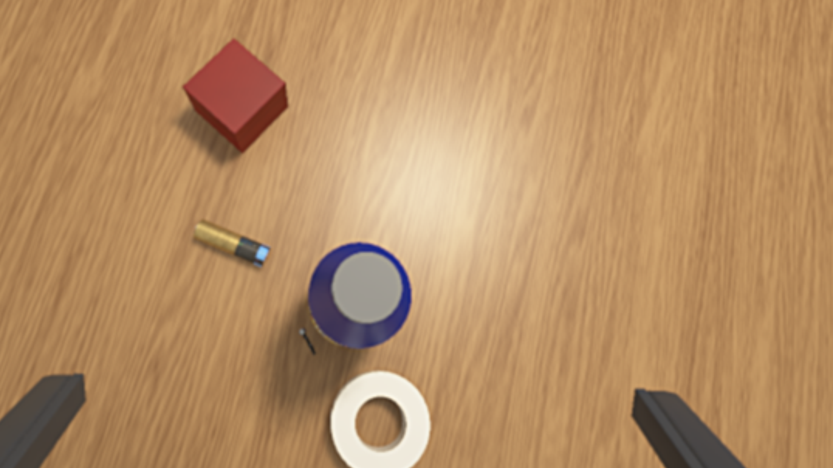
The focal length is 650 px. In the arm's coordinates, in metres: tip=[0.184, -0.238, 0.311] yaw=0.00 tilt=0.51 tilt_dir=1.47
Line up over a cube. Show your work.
Cube: at (237, 95)
Where the gripper would land: (327, 355)
Error right in the picture: about -0.065 m
Error up in the picture: about 0.159 m
Picture right, in the arm's axes = (cos(yaw), sin(yaw)) = (cos(0.00), sin(0.00)) = (1.000, 0.000)
Picture up, in the arm's axes = (-sin(yaw), cos(yaw)) = (0.000, 1.000)
Move = error right * picture right + error up * picture up = -0.065 * (1.000, 0.000) + 0.159 * (0.000, 1.000) = (-0.065, 0.159) m
Target = tip + move = (0.184, -0.238) + (-0.065, 0.159) = (0.119, -0.079) m
Length of the move = sqrt((-0.065)^2 + 0.159^2) = 0.172 m
Lined up before moving (within 0.02 m)? 0.172 >= 0.02, so no
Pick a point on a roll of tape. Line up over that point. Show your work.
Roll of tape: at (407, 437)
Where the gripper would land: (327, 355)
Error right in the picture: about 0.050 m
Error up in the picture: about -0.046 m
Picture right, in the arm's axes = (cos(yaw), sin(yaw)) = (cos(0.00), sin(0.00)) = (1.000, 0.000)
Picture up, in the arm's axes = (-sin(yaw), cos(yaw)) = (0.000, 1.000)
Move = error right * picture right + error up * picture up = 0.050 * (1.000, 0.000) + (-0.046) * (0.000, 1.000) = (0.050, -0.046) m
Target = tip + move = (0.184, -0.238) + (0.050, -0.046) = (0.234, -0.284) m
Length of the move = sqrt(0.050^2 + (-0.046)^2) = 0.068 m
Lined up before moving (within 0.02 m)? 0.068 >= 0.02, so no
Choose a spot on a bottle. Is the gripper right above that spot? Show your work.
Bottle: at (359, 295)
Where the gripper would land: (327, 355)
Error right in the picture: about 0.010 m
Error up in the picture: about 0.029 m
Picture right, in the arm's axes = (cos(yaw), sin(yaw)) = (cos(0.00), sin(0.00)) = (1.000, 0.000)
Picture up, in the arm's axes = (-sin(yaw), cos(yaw)) = (0.000, 1.000)
Move = error right * picture right + error up * picture up = 0.010 * (1.000, 0.000) + 0.029 * (0.000, 1.000) = (0.010, 0.029) m
Target = tip + move = (0.184, -0.238) + (0.010, 0.029) = (0.194, -0.209) m
Length of the move = sqrt(0.010^2 + 0.029^2) = 0.031 m
Lined up (within 0.02 m)? 0.031 >= 0.02, so no
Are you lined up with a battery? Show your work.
Battery: at (231, 242)
Where the gripper would land: (327, 355)
Error right in the picture: about -0.066 m
Error up in the picture: about 0.069 m
Picture right, in the arm's axes = (cos(yaw), sin(yaw)) = (cos(0.00), sin(0.00)) = (1.000, 0.000)
Picture up, in the arm's axes = (-sin(yaw), cos(yaw)) = (0.000, 1.000)
Move = error right * picture right + error up * picture up = -0.066 * (1.000, 0.000) + 0.069 * (0.000, 1.000) = (-0.066, 0.069) m
Target = tip + move = (0.184, -0.238) + (-0.066, 0.069) = (0.118, -0.169) m
Length of the move = sqrt((-0.066)^2 + 0.069^2) = 0.095 m
Lined up (within 0.02 m)? 0.095 >= 0.02, so no
